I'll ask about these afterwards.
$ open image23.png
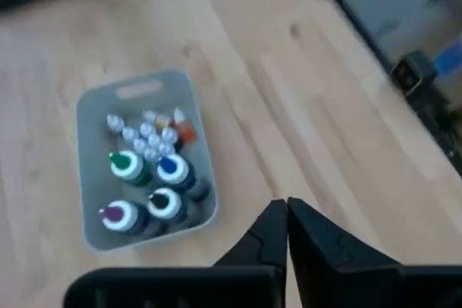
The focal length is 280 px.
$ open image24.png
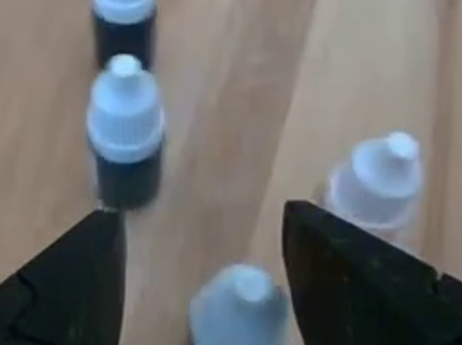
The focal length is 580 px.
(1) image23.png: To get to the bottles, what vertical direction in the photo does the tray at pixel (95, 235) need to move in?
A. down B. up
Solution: B. up
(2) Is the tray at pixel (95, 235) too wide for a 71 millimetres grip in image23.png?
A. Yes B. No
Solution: A. Yes
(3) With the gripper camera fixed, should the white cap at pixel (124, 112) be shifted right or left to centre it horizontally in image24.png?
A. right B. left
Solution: A. right
